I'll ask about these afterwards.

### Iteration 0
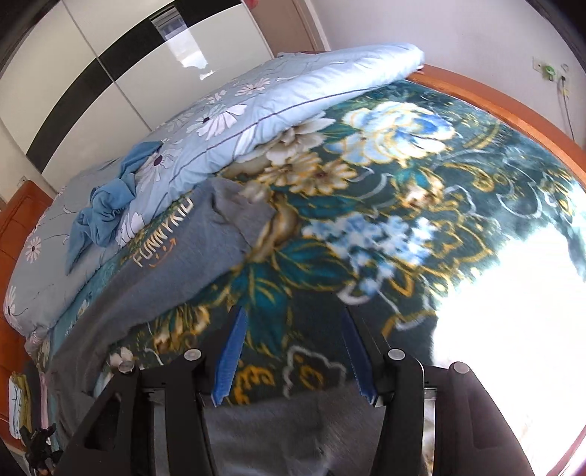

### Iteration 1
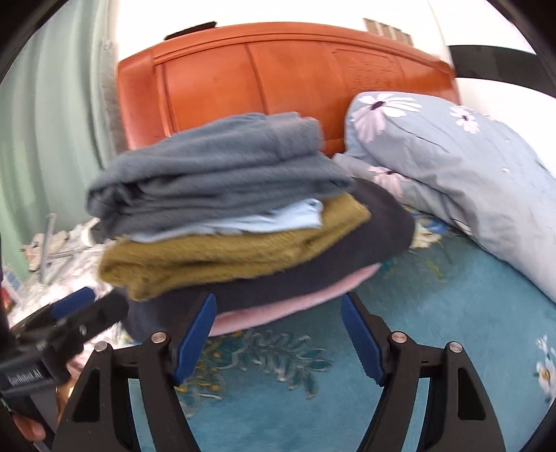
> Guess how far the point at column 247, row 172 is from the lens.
17.7 centimeters
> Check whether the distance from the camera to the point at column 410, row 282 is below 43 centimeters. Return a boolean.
true
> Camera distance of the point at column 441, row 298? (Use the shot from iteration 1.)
21.9 centimeters
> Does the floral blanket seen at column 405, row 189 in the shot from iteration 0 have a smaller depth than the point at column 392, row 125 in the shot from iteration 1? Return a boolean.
true
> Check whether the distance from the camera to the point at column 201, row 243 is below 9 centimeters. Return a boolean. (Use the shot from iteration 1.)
false
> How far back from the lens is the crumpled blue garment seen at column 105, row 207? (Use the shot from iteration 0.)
41.1 centimeters
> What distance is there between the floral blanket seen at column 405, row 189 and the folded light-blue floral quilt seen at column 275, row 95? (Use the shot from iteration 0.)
31.8 centimeters
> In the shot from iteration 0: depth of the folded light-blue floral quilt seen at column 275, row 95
38.9 centimeters
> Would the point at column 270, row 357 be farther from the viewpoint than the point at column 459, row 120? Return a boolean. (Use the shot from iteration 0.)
false
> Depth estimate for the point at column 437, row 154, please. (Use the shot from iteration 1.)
31.8 centimeters
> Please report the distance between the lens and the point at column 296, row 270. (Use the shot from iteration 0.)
23.1 centimeters
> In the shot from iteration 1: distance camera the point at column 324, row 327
23.4 centimeters
